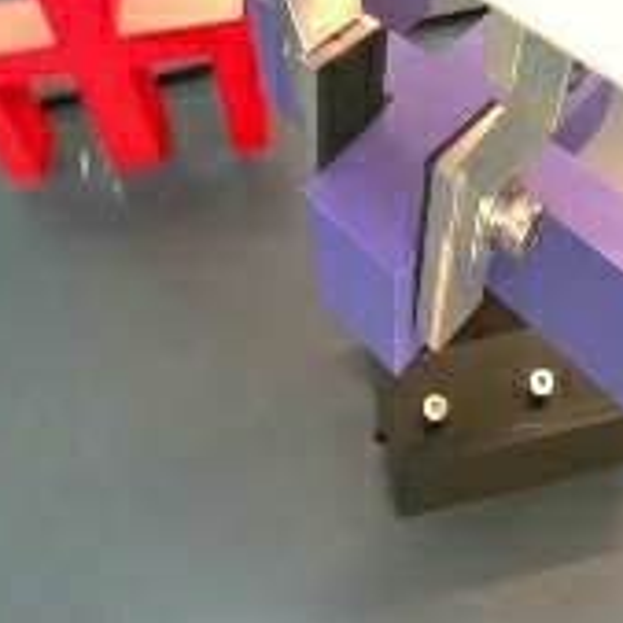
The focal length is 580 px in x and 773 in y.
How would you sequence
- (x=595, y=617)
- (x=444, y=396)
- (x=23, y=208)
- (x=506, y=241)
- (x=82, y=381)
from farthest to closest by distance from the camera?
(x=23, y=208)
(x=82, y=381)
(x=444, y=396)
(x=595, y=617)
(x=506, y=241)

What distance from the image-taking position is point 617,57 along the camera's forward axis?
68 mm

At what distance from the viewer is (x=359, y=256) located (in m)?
0.141

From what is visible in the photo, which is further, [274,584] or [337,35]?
[274,584]

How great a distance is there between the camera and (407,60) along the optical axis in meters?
0.168

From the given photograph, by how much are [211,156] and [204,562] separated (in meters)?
0.181

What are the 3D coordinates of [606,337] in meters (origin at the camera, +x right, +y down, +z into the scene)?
(0.073, 0.005, 0.138)

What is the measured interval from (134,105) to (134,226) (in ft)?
0.162

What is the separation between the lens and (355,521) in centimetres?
25.5

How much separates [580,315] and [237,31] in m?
0.217

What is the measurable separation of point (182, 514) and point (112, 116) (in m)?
0.172

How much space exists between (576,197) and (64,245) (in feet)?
0.937

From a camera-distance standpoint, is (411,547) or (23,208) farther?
(23,208)

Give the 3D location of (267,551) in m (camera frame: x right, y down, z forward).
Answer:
(-0.020, 0.080, 0.255)

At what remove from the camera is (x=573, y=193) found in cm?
13.8

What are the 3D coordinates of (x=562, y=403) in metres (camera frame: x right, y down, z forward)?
(0.116, 0.032, 0.257)

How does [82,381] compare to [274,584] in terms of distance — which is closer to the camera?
[274,584]

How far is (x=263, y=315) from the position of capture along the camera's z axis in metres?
0.305

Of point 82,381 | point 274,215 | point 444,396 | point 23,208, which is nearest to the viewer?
point 444,396

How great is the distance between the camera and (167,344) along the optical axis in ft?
0.998

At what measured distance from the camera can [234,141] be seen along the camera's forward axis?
34.9cm

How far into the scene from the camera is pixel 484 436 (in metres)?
0.215

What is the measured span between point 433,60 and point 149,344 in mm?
194
